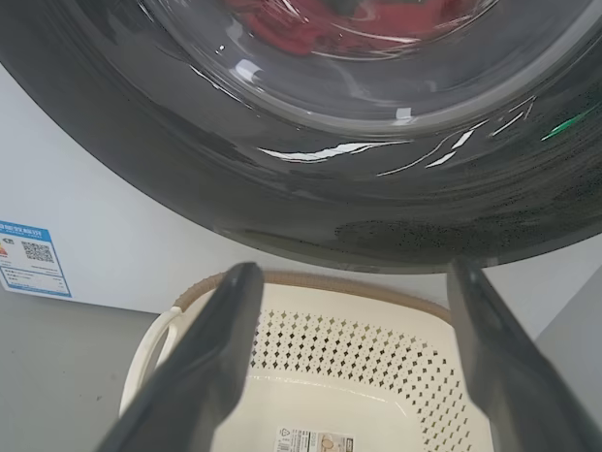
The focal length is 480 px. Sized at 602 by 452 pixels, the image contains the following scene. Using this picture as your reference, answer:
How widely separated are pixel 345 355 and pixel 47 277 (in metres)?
0.32

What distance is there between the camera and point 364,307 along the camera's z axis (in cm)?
48.8

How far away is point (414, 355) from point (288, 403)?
0.482 ft

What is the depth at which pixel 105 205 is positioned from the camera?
0.43m

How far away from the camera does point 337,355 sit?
1.749ft

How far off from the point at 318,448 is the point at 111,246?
289 mm

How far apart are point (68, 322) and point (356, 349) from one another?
1.032 ft

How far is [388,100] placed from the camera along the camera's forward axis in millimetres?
345

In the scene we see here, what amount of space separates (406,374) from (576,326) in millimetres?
340

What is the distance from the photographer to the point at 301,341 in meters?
0.53

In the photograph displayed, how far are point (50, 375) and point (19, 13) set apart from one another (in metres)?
0.36

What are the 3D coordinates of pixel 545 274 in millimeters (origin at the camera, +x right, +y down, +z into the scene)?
(235, 47, 429)

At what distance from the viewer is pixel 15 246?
1.565ft

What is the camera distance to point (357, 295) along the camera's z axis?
0.48 meters

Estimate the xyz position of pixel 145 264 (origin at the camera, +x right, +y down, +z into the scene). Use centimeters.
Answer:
(-15.1, 3.8, 48.3)

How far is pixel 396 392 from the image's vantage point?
534 mm

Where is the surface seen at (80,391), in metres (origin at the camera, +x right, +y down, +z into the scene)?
(-0.217, 0.165, 0.489)

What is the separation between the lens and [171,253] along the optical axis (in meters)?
0.47
